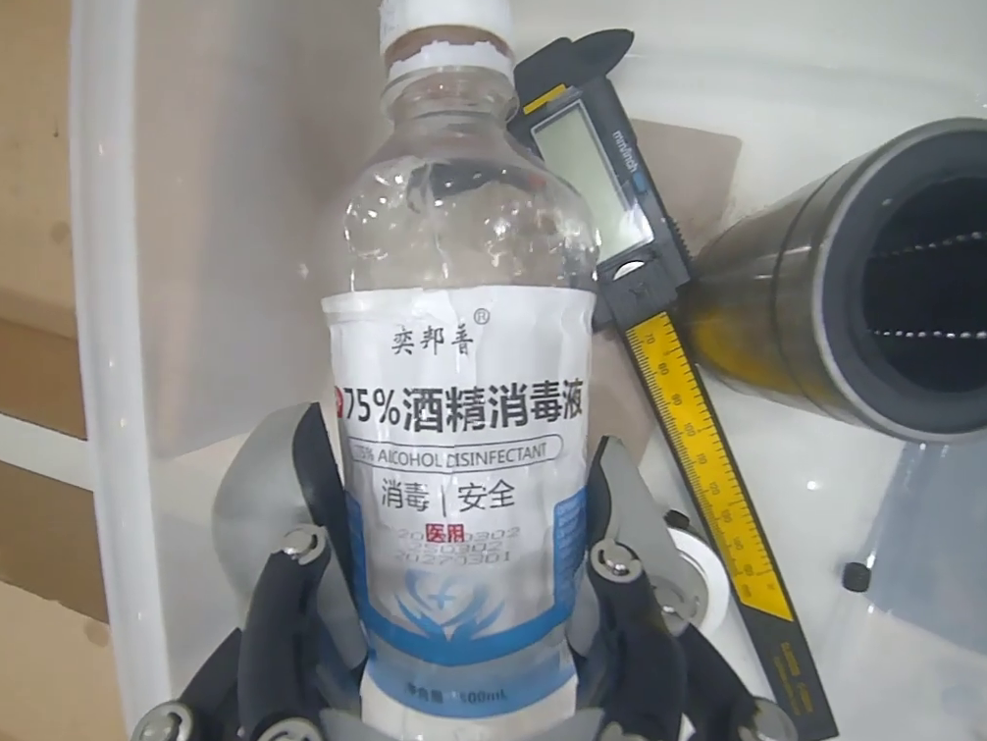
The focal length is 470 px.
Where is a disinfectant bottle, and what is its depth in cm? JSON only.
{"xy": [455, 295], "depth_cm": 8.3}
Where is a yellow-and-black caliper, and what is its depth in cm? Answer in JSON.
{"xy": [695, 453], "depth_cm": 14.0}
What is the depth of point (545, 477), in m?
0.09
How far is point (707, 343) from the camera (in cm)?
12.2
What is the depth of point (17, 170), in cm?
17.0
